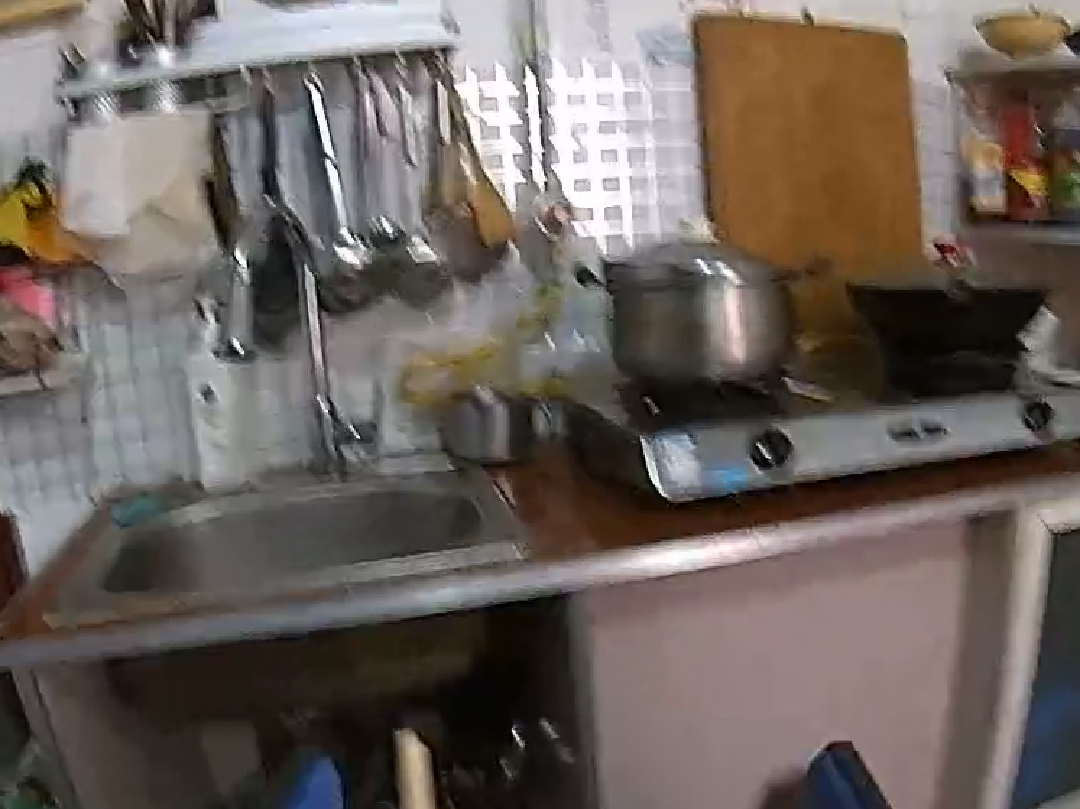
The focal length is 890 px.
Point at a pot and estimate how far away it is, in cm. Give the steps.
Pixel: (703, 312)
Endpoints: (609, 312), (794, 312)
Span in the image = 794 − 609 = 185 px
Actual span ≈ 23.2 cm
Depth = focal length × actual span ÷ span in the image = 890 × 23.2 ÷ 185 = 111.6 cm
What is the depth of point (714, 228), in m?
1.392
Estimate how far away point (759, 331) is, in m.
1.053
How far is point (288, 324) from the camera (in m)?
1.205
